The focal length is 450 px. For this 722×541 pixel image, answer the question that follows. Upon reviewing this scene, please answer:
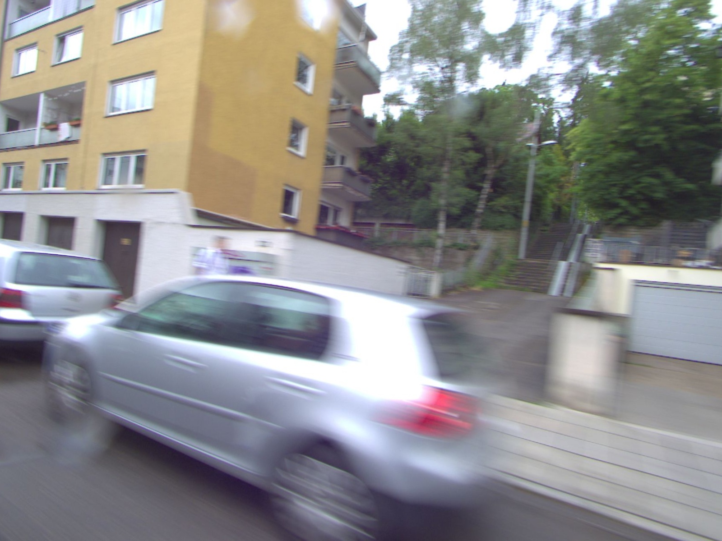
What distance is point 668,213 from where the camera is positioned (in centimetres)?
2427

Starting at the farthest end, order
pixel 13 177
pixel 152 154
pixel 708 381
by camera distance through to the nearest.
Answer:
pixel 13 177 → pixel 152 154 → pixel 708 381

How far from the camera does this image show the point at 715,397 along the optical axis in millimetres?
9592

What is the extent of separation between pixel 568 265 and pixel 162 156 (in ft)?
61.3

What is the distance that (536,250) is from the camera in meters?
28.2

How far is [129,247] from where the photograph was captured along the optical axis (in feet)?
38.1

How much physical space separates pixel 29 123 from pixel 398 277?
76.2ft

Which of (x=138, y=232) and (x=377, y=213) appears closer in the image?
(x=138, y=232)

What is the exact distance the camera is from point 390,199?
34.5 meters

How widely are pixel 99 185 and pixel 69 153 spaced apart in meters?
3.08

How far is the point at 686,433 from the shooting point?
604cm

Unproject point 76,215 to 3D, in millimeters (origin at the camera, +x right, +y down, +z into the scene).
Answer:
(-8173, -1513, 12492)

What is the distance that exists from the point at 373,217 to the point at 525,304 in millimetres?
19351

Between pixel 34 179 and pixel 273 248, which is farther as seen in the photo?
pixel 34 179

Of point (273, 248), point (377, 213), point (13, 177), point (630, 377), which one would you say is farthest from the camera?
point (377, 213)

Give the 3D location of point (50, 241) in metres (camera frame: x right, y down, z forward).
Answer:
(-9.74, -0.87, 13.59)

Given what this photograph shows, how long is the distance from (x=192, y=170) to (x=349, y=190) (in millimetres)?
8659

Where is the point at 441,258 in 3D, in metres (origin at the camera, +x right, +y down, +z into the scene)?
(4.37, -0.63, 24.60)

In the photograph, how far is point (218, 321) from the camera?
299cm

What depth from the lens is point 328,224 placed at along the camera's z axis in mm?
23165

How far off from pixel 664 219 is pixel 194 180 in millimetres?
23698

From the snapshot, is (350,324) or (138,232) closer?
(350,324)

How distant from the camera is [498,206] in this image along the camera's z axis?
90.4 feet
